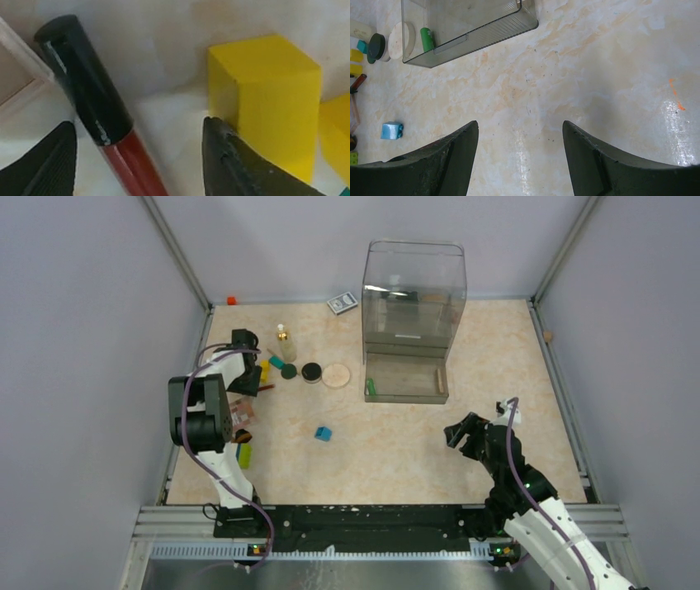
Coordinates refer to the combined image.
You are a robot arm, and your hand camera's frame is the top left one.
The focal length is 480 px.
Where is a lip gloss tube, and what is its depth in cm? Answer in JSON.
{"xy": [117, 137], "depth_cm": 14.1}
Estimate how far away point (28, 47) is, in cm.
13.6
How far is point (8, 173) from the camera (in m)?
0.098
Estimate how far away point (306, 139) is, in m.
0.139
